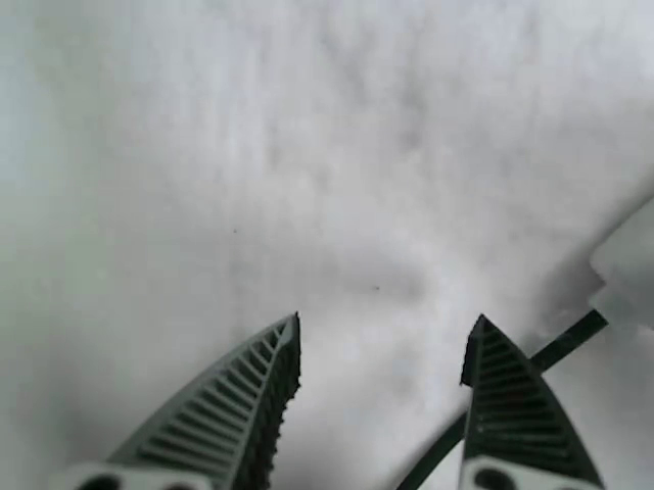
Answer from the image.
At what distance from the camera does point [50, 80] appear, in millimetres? Approximately 154 millimetres.
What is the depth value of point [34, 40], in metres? The depth is 0.153 metres.
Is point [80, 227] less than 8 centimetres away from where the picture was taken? Nope.
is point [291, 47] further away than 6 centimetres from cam Yep.
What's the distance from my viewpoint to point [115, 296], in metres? It's about 0.160 metres away.
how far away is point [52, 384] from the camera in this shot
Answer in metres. Roughly 0.167 metres.
